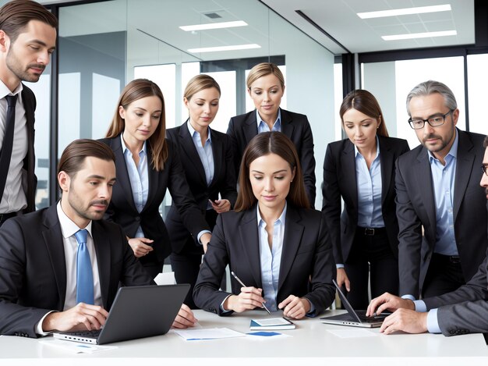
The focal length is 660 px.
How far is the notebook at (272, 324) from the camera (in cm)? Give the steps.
Endpoints: (249, 326), (295, 325)
Actual size ≈ 16.8 cm
Size in pixels = √((295 - 249)² + (326 - 325)²) = 46 px
Distance = focal length × actual size / size in pixels = 660 × 16.8 / 46 = 241.0 cm
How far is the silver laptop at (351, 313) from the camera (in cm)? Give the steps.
Endpoints: (332, 281), (389, 314)
Actual size ≈ 24.4 cm
Size in pixels = √((389 - 332)² + (314 - 281)²) = 66 px
Distance = focal length × actual size / size in pixels = 660 × 24.4 / 66 = 244.0 cm
